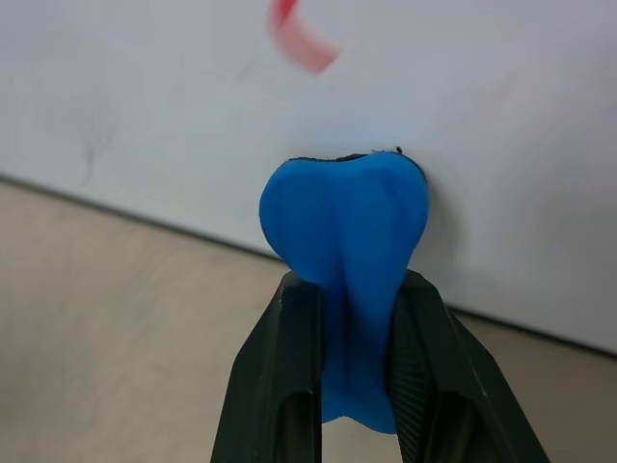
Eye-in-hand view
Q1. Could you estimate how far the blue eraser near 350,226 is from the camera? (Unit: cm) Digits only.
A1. 7.5

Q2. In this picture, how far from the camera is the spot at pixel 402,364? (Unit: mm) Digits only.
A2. 72

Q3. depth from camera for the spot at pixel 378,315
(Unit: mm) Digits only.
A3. 78

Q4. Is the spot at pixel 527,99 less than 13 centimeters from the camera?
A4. yep

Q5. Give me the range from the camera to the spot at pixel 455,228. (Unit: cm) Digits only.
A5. 9.2

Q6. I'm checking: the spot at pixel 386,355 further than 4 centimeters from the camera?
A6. yep

